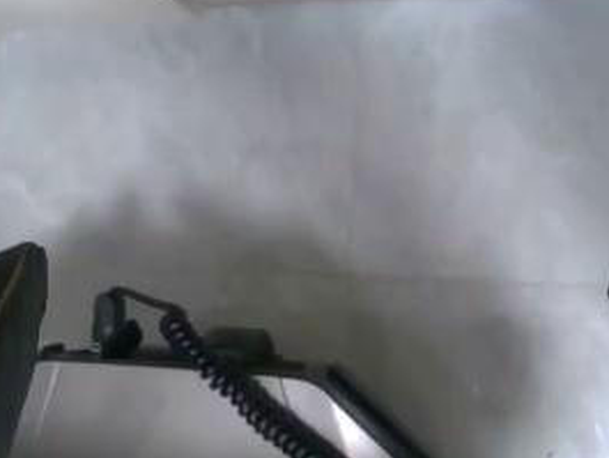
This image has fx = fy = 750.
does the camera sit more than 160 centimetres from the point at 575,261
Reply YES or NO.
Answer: NO
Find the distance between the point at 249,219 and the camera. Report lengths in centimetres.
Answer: 79.1 centimetres
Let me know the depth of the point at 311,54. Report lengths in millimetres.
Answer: 778 millimetres
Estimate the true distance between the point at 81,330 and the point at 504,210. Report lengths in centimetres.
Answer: 46.9 centimetres
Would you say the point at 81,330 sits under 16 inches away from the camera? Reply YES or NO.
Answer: NO
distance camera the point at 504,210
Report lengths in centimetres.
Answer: 73.6 centimetres
